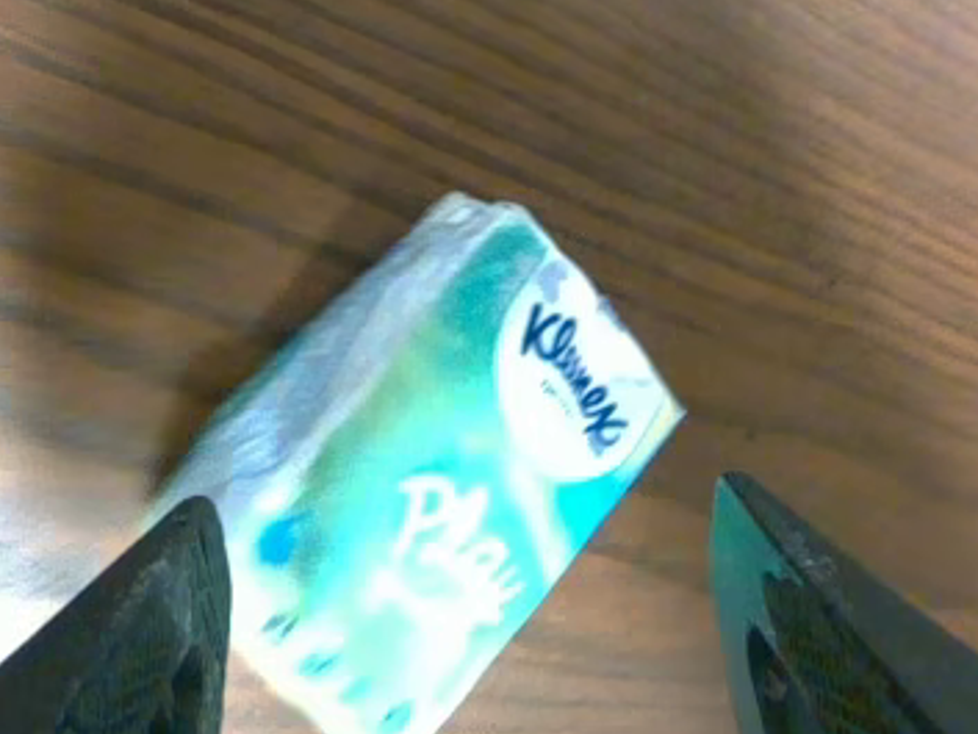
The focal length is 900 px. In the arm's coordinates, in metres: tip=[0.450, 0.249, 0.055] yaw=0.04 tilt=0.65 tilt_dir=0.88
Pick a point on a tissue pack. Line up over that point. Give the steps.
Tissue pack: at (411, 494)
Spot straight below the gripper: (345, 504)
Error right in the picture ≈ 0.009 m
Error up in the picture ≈ 0.002 m
Picture right, in the arm's axes = (cos(yaw), sin(yaw)) = (cos(0.04), sin(0.04)) = (0.999, 0.040)
Picture up, in the arm's axes = (-sin(yaw), cos(yaw)) = (-0.040, 0.999)
Move = error right × picture right + error up × picture up = 0.009 × (0.999, 0.040) + 0.002 × (-0.040, 0.999) = (0.009, 0.002) m
Goal = tip + move = (0.450, 0.249) + (0.009, 0.002) = (0.459, 0.251) m
Distance to move = √(0.009² + 0.002²) = 0.009 m
Lined up before the move (within 0.02 m)? 0.009 < 0.02, so yes
